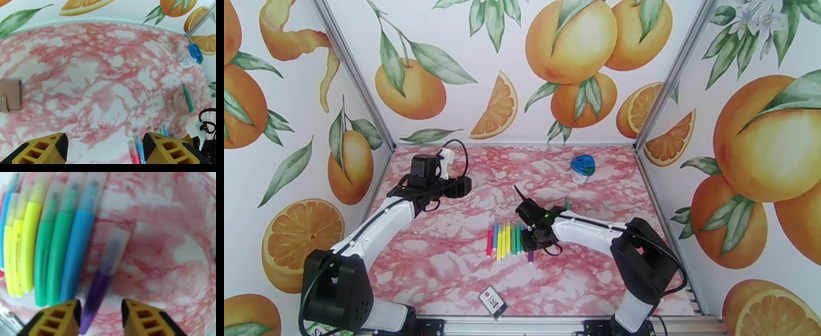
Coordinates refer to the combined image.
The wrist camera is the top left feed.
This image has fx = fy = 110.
- Out of the loose thin green stick located at (188, 97) and point (154, 30), which one is the farther away? Reply in plain English.
- Point (154, 30) is further.
- Quick one: point (120, 153) nearer the lens than point (117, 80)?
- yes
- Range to the brown wallet located at (10, 95)? Reply in plain English.
- That's 7.7 inches.
- Find the distance between point (165, 98) and the camera. Reply in plain English.
- I'd say 13.0 inches.
- Order point (149, 118) and point (31, 122) by distance to the camera: which is closest? Reply in plain English.
- Point (31, 122) sits closer.
